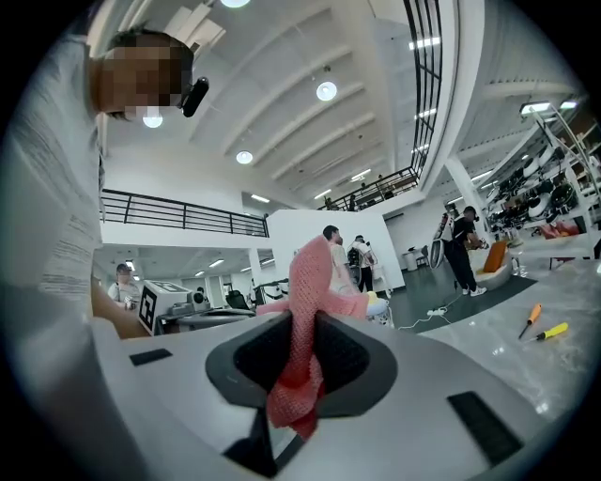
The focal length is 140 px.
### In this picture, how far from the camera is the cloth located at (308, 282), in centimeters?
10.2 centimeters.

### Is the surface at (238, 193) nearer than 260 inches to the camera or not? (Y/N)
Y.

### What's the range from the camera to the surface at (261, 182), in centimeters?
559.9 centimeters.

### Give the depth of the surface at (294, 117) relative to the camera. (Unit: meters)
3.747 meters.

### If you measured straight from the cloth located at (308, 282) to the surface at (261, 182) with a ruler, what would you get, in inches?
247.7 inches.

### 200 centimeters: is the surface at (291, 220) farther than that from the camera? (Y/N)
Y.

